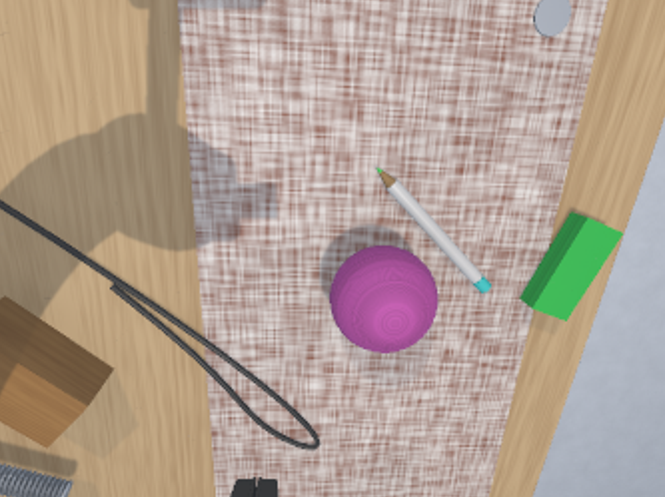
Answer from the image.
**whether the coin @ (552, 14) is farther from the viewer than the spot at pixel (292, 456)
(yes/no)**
No.

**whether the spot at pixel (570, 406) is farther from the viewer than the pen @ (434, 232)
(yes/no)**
Yes.

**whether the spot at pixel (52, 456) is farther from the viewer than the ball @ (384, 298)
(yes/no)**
Yes.

